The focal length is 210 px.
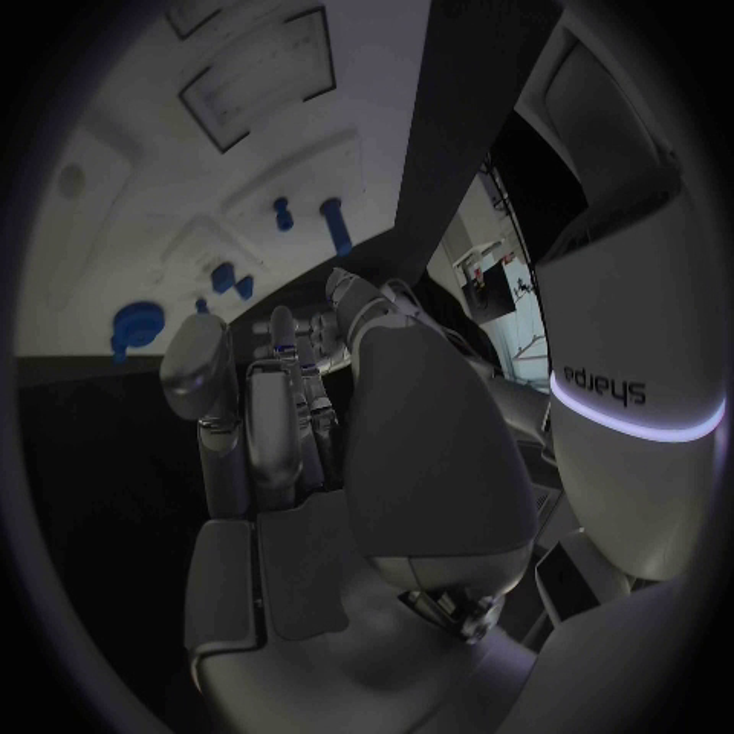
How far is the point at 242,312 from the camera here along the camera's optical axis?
28.0 cm

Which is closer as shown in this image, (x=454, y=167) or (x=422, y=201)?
(x=454, y=167)

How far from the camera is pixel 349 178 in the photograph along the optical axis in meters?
0.15

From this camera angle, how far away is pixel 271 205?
138 mm

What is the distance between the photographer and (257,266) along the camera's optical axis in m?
0.20

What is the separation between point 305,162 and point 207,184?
0.227 feet

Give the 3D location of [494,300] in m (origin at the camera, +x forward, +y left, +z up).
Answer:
(1.537, -1.151, 0.454)

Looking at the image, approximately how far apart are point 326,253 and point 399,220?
0.11 m

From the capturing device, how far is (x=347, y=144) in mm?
118

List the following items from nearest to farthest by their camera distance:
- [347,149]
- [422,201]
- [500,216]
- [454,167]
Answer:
[347,149] → [454,167] → [422,201] → [500,216]

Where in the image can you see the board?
[251, 78]

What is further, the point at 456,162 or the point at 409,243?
the point at 409,243

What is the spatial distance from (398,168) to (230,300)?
0.765 ft

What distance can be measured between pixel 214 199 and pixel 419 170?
0.20 meters

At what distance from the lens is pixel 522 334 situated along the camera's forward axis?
10.275 ft

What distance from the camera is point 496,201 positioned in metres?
1.78

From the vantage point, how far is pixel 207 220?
4.62 inches

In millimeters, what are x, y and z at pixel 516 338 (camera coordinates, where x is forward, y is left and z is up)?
(3256, -2923, 415)
